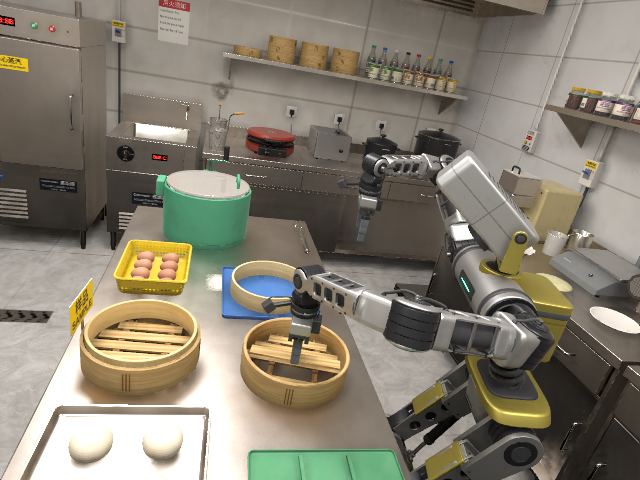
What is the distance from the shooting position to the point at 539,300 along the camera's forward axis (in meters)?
1.042

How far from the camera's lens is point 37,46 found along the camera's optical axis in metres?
2.512

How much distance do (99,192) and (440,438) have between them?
2.814 metres

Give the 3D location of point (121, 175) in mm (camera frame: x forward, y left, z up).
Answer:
(2952, 1316, 428)

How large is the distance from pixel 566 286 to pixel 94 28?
10.045 feet

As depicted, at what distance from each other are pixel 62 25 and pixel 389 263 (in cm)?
280.4

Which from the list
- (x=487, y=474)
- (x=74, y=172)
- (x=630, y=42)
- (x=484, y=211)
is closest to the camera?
(x=484, y=211)

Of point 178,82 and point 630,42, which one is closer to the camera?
point 630,42

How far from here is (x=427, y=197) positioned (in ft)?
11.203

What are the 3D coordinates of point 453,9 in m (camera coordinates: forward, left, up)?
(3.496, -1.048, 1.809)

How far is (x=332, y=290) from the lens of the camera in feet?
2.904

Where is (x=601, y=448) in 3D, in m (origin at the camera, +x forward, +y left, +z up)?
(1.544, -0.976, -0.723)

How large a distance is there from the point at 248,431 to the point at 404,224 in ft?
9.192

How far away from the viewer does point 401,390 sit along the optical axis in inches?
92.54

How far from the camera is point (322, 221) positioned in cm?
335.5

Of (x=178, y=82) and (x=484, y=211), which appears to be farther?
(x=178, y=82)

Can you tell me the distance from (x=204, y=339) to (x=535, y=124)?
265.1 cm

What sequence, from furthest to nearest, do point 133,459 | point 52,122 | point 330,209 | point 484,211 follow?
point 330,209 > point 52,122 > point 484,211 > point 133,459

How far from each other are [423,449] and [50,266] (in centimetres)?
246.5

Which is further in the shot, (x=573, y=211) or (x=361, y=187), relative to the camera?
(x=573, y=211)

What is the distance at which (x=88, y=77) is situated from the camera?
2.780 metres

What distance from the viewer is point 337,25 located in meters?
3.400

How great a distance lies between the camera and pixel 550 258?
2255 millimetres
